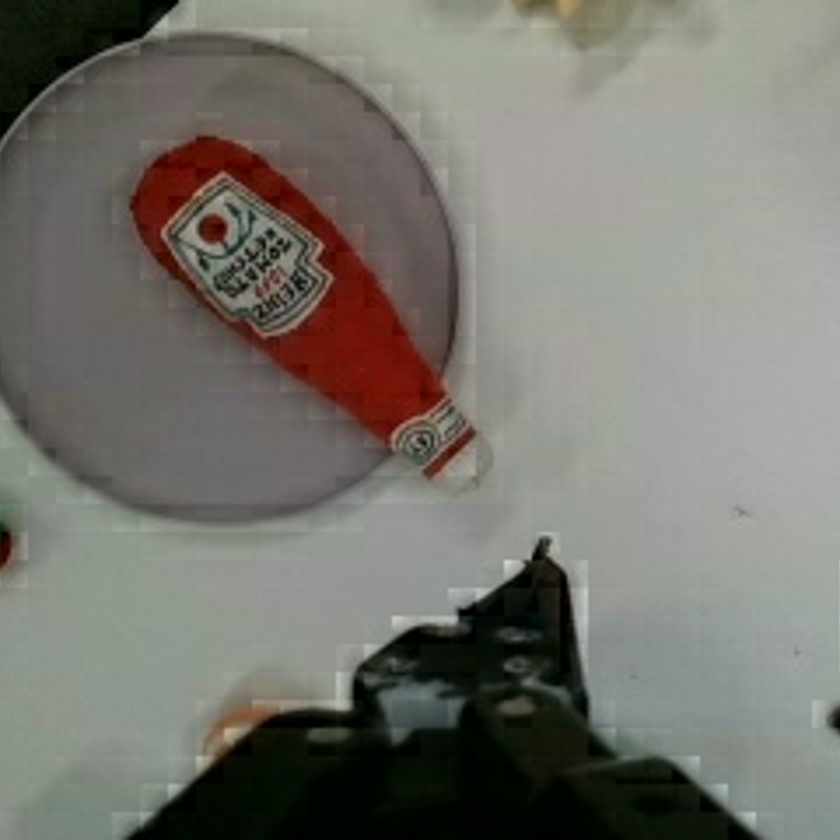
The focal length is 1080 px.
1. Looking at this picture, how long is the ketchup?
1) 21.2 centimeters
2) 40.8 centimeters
1
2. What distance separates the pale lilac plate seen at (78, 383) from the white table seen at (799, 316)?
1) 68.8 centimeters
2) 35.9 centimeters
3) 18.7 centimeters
2
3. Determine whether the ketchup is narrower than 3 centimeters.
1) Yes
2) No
2
